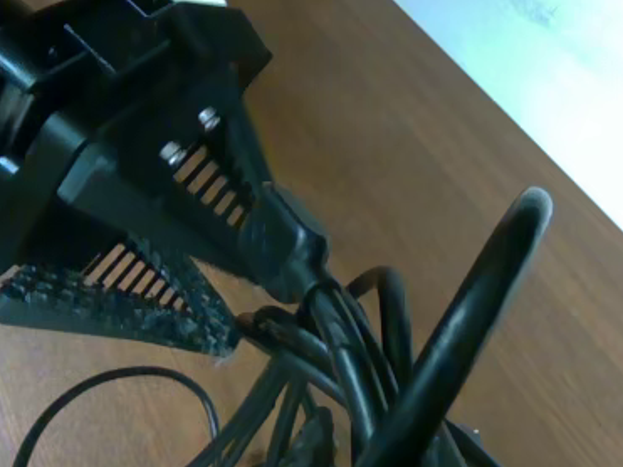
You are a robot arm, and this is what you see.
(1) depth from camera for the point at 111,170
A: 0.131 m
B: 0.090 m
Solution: A: 0.131 m
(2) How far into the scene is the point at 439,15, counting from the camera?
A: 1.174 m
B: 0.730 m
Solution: B: 0.730 m
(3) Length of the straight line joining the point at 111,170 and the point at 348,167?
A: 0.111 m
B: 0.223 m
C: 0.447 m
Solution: C: 0.447 m
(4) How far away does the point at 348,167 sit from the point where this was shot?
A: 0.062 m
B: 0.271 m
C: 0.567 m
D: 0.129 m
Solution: C: 0.567 m
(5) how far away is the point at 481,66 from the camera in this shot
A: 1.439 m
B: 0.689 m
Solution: B: 0.689 m
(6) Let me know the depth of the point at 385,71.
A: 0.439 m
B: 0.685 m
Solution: B: 0.685 m
